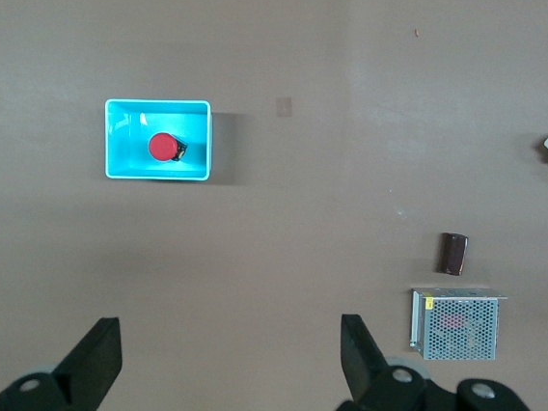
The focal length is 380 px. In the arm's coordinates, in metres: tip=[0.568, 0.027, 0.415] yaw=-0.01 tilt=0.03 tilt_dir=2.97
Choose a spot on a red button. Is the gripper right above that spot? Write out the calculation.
Red button: pixel (162, 145)
Spot straight below the gripper: (257, 201)
Gap right in the picture ≈ -0.123 m
Gap up in the picture ≈ 0.088 m
Picture right, in the arm's axes = (cos(yaw), sin(yaw)) = (cos(-0.01), sin(-0.01)) = (1.000, -0.010)
Picture up, in the arm's axes = (-sin(yaw), cos(yaw)) = (0.010, 1.000)
Move = gap right × picture right + gap up × picture up = -0.123 × (1.000, -0.010) + 0.088 × (0.010, 1.000) = (-0.122, 0.089) m
New position = tip + move = (0.568, 0.027) + (-0.122, 0.089) = (0.446, 0.116) m
Distance to move = √((-0.122)² + 0.089²) = 0.151 m
Lined up (within 0.02 m)? 0.151 ≥ 0.02, so no
